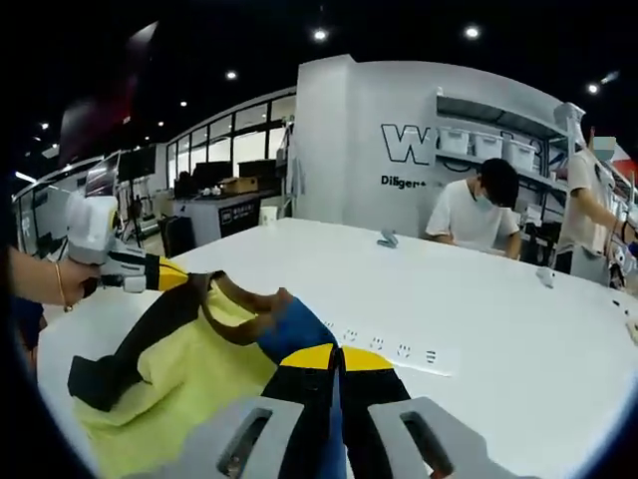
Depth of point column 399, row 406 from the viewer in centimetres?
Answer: 5.2 cm.
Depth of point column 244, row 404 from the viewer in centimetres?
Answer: 5.3 cm.
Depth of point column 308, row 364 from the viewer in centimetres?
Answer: 8.5 cm.
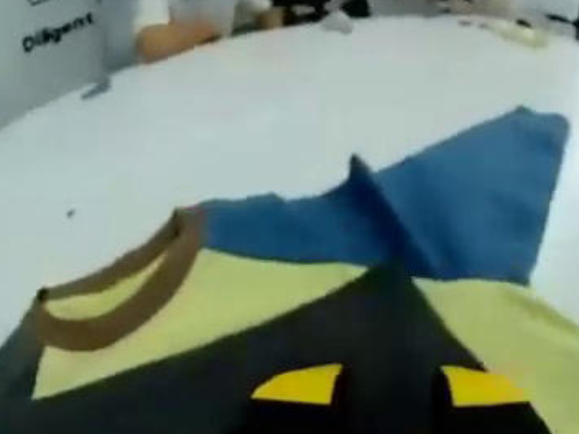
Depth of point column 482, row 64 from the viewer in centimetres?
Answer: 55.5 cm.
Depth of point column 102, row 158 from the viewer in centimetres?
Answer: 35.9 cm.
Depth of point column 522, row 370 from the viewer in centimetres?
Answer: 12.5 cm.
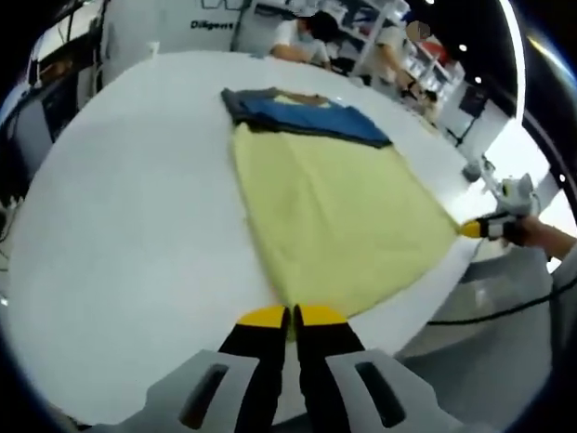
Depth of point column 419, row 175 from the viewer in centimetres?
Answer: 37.7 cm.
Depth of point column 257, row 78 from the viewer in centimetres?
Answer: 44.6 cm.
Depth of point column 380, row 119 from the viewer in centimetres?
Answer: 56.2 cm.
